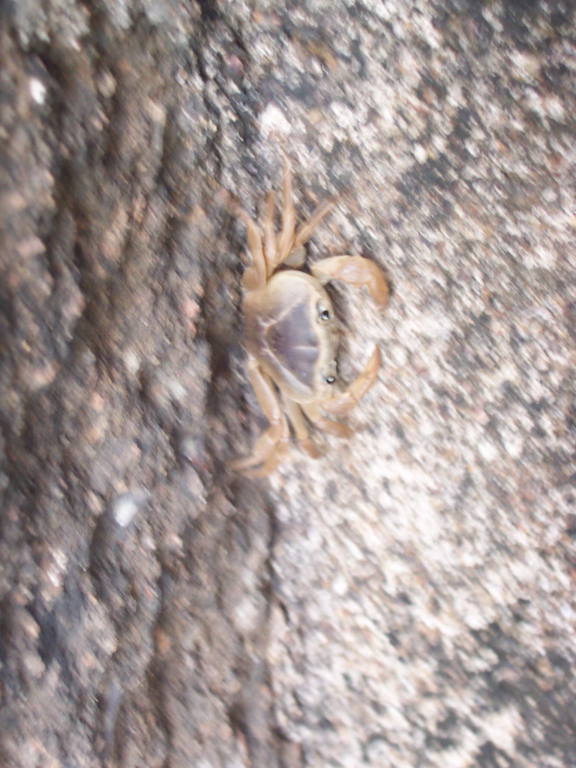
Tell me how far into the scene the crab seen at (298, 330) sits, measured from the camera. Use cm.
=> 22.2
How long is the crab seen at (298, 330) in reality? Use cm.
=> 7.0
